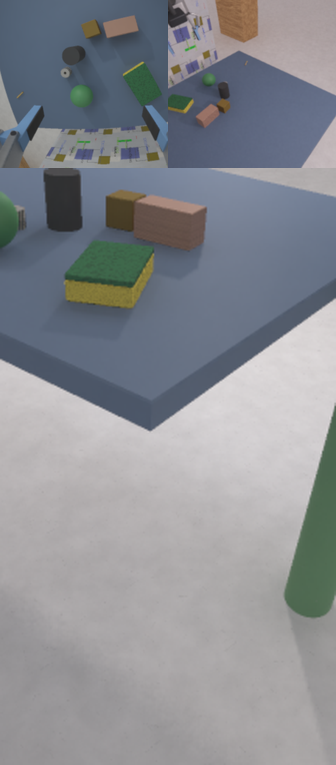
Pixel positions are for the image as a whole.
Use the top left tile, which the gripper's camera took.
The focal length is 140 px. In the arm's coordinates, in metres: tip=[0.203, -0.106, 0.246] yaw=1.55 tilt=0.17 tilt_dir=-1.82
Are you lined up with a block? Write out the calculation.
Block: at (120, 26)
Where the gripper would land: (109, 61)
Offset right in the image: about 0.028 m
Offset up in the image: about 0.097 m
Image right, in the arm's axes = (cos(yaw), sin(yaw)) = (cos(1.55), sin(1.55)) = (0.021, 1.000)
Image up, in the arm's axes = (-sin(yaw), cos(yaw)) = (-1.000, 0.021)
Move = offset right * image right + offset up * image up = 0.028 * (0.021, 1.000) + 0.097 * (-1.000, 0.021) = (-0.096, 0.030) m
Target = tip + move = (0.203, -0.106) + (-0.096, 0.030) = (0.107, -0.076) m
Distance to move = sqrt((-0.096)^2 + 0.030^2) = 0.101 m
Lined up (within 0.02 m)? 0.101 >= 0.02, so no
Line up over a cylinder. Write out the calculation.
Cylinder: at (73, 54)
Where the gripper would land: (109, 61)
Offset right in the image: about -0.087 m
Offset up in the image: about 0.025 m
Image right, in the arm's axes = (cos(yaw), sin(yaw)) = (cos(1.55), sin(1.55)) = (0.021, 1.000)
Image up, in the arm's axes = (-sin(yaw), cos(yaw)) = (-1.000, 0.021)
Move = offset right * image right + offset up * image up = -0.087 * (0.021, 1.000) + 0.025 * (-1.000, 0.021) = (-0.027, -0.086) m
Target = tip + move = (0.203, -0.106) + (-0.027, -0.086) = (0.176, -0.192) m
Distance to move = sqrt((-0.027)^2 + (-0.086)^2) = 0.090 m
Lined up before moving (within 0.02 m)? 0.090 >= 0.02, so no
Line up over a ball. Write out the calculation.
Ball: at (81, 96)
Where the gripper would land: (109, 61)
Offset right in the image: about -0.068 m
Offset up in the image: about -0.084 m
Image right, in the arm's axes = (cos(yaw), sin(yaw)) = (cos(1.55), sin(1.55)) = (0.021, 1.000)
Image up, in the arm's axes = (-sin(yaw), cos(yaw)) = (-1.000, 0.021)
Move = offset right * image right + offset up * image up = -0.068 * (0.021, 1.000) + (-0.084) * (-1.000, 0.021) = (0.083, -0.070) m
Target = tip + move = (0.203, -0.106) + (0.083, -0.070) = (0.286, -0.176) m
Distance to move = sqrt(0.083^2 + (-0.070)^2) = 0.109 m
Lined up before moving (within 0.02 m)? 0.109 >= 0.02, so no
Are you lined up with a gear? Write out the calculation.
Gear: at (65, 72)
Where the gripper would land: (109, 61)
Offset right in the image: about -0.131 m
Offset up in the image: about -0.034 m
Image right, in the arm's axes = (cos(yaw), sin(yaw)) = (cos(1.55), sin(1.55)) = (0.021, 1.000)
Image up, in the arm's axes = (-sin(yaw), cos(yaw)) = (-1.000, 0.021)
Move = offset right * image right + offset up * image up = -0.131 * (0.021, 1.000) + (-0.034) * (-1.000, 0.021) = (0.031, -0.132) m
Target = tip + move = (0.203, -0.106) + (0.031, -0.132) = (0.234, -0.238) m
Distance to move = sqrt(0.031^2 + (-0.132)^2) = 0.136 m
Lined up (within 0.02 m)? 0.136 >= 0.02, so no
